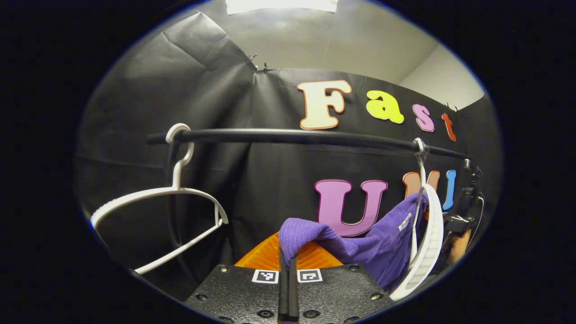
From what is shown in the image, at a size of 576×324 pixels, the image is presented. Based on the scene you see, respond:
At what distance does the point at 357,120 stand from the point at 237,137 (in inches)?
22.70

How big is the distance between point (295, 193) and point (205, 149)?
347 millimetres

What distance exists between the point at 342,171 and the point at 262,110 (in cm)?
46.0

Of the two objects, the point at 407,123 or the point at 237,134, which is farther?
the point at 407,123

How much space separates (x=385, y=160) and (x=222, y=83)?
0.708 meters

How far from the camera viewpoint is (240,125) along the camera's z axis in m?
0.501

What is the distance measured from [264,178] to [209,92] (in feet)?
1.270

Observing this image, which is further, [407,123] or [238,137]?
[407,123]

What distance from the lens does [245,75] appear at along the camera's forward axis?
0.546 meters

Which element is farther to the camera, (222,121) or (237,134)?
(222,121)

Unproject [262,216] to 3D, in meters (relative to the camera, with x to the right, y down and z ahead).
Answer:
(-0.093, 0.216, 0.483)

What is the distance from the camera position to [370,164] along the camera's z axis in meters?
0.498

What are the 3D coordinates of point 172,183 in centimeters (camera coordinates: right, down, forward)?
(-13.2, 2.6, 12.4)

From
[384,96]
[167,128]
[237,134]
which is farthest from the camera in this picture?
[384,96]

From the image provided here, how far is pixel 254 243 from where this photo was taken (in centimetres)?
46.3

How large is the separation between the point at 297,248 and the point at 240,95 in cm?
61.0

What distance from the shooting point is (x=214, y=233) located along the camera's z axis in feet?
1.259

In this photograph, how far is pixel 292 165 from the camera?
1.760 ft

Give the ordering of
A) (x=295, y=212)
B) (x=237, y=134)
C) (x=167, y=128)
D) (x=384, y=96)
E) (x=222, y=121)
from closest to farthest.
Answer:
(x=237, y=134), (x=167, y=128), (x=222, y=121), (x=295, y=212), (x=384, y=96)

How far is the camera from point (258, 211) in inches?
19.15

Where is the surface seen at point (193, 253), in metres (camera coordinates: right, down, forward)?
(-0.273, 0.293, 0.266)

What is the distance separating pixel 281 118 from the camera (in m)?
0.596

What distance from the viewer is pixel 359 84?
1.989 ft
